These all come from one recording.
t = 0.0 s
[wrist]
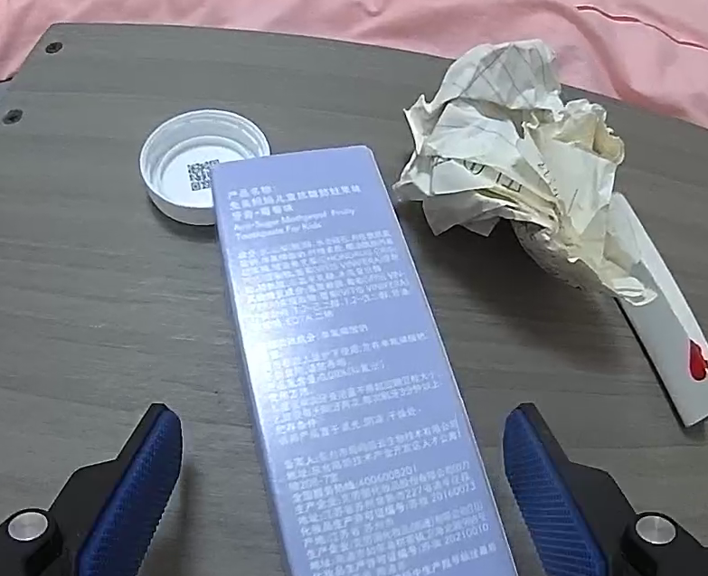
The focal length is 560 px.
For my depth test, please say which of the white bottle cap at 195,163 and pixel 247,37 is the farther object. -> Pixel 247,37.
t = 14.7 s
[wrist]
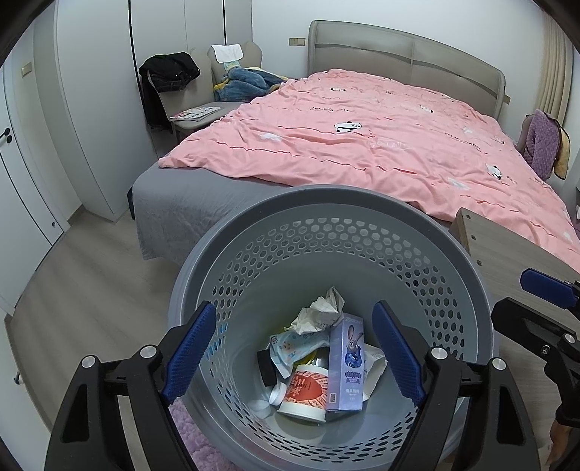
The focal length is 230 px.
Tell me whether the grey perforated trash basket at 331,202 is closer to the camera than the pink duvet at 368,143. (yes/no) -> Yes.
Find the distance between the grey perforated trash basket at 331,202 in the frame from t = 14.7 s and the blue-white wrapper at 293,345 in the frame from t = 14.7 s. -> 22 cm.
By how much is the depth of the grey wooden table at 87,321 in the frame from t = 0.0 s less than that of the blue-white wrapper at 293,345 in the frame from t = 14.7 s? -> 18 cm.
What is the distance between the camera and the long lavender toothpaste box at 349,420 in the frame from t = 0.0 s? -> 11 cm.
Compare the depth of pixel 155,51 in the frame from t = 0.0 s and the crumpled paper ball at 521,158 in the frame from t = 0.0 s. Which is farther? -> Pixel 155,51 in the frame from t = 0.0 s.
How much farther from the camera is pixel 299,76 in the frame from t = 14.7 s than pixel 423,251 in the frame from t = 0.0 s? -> 182 cm.
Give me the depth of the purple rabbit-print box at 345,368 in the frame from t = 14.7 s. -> 28 cm.
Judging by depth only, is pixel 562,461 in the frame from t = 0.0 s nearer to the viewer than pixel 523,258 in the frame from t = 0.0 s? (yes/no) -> Yes.
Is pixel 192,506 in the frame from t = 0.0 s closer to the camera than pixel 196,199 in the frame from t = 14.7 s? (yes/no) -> Yes.
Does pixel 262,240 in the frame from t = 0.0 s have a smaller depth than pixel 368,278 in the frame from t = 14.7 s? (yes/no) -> Yes.
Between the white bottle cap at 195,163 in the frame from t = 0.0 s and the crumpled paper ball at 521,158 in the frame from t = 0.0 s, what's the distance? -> 10 cm.
